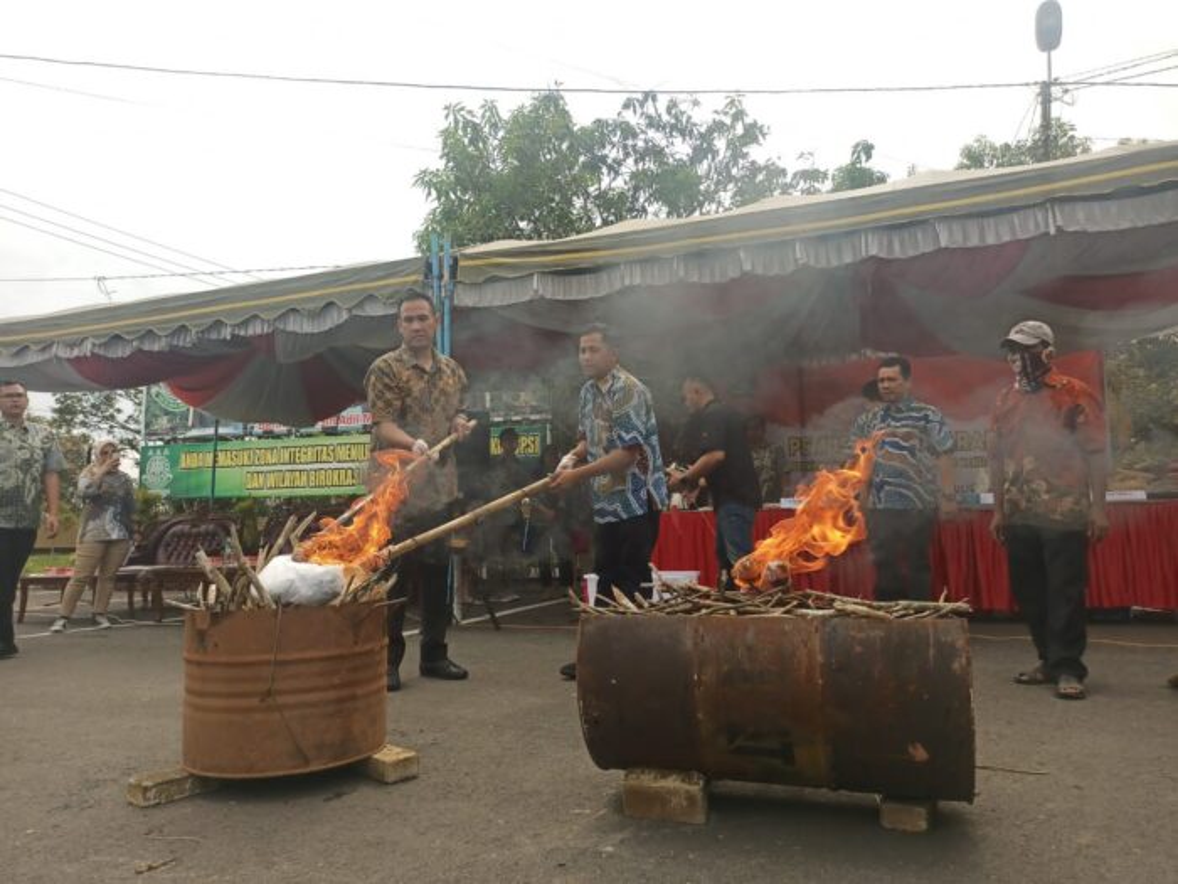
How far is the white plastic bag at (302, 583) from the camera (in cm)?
304.3
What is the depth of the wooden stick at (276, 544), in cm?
353.5
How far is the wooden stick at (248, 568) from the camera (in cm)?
299.0
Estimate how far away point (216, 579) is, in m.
3.033
